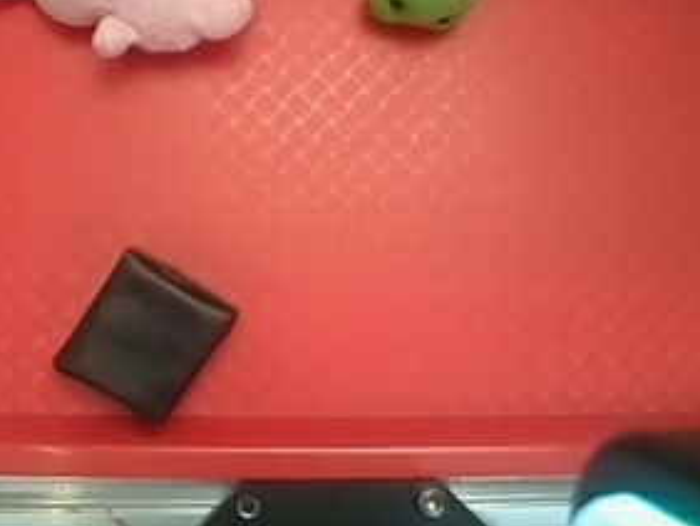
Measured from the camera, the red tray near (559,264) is 11.7 inches away.
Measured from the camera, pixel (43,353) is 10.8 inches away.
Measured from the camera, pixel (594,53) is 11.9 inches away.
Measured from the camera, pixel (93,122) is 11.0 inches away.
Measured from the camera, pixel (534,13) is 11.8 inches away.
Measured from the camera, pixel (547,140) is 11.7 inches away.
